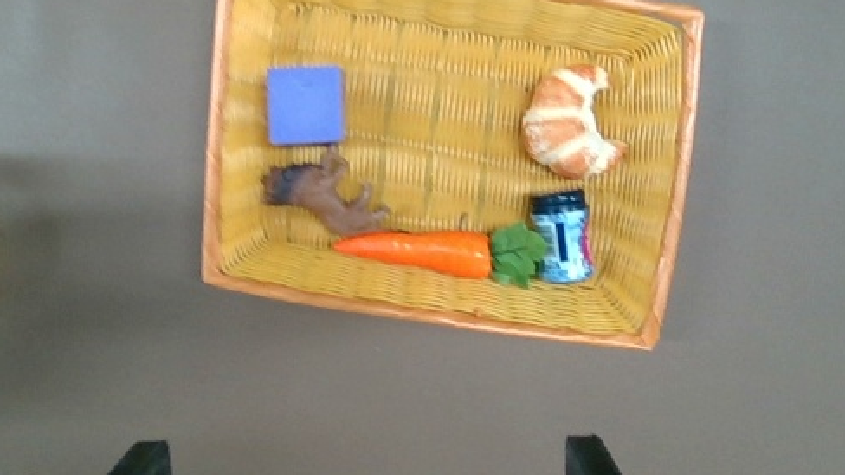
Am I to the right of the carrot at (449,252), meaning I should slide left?
A) No
B) Yes
A
What is the projected distance from the fingertips to the carrot at (449,252) along the approach direction?
A) 7.5 inches
B) 3.4 inches
C) 36.1 inches
D) 16.5 inches
D
